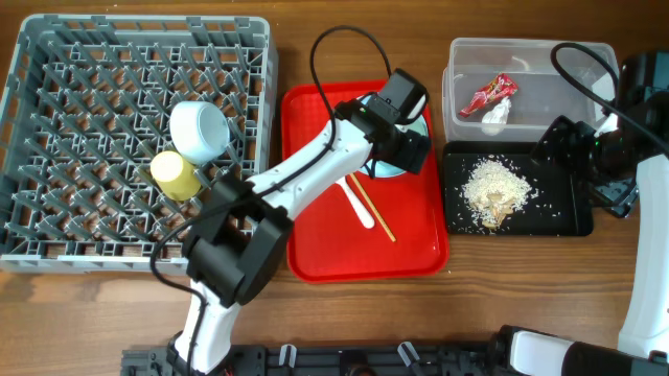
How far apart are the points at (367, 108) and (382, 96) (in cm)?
5.3
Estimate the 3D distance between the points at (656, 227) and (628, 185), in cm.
19.3
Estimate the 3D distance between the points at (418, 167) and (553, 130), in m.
0.23
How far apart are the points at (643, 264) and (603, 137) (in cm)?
18.3
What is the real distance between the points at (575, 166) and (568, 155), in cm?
1.7
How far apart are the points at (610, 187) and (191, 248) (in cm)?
50.6
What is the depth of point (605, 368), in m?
0.41
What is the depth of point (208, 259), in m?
0.51
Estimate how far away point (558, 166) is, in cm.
59.7
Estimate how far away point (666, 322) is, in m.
0.39
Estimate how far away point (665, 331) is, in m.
0.39
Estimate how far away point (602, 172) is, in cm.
55.0
